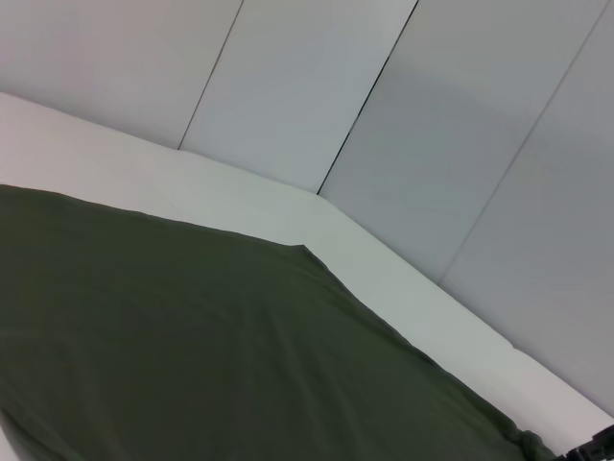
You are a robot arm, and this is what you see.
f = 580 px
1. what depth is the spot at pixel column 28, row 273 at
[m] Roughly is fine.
0.46
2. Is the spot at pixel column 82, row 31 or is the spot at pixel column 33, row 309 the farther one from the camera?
spot at pixel column 82, row 31
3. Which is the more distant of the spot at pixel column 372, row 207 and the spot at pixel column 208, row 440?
spot at pixel column 372, row 207
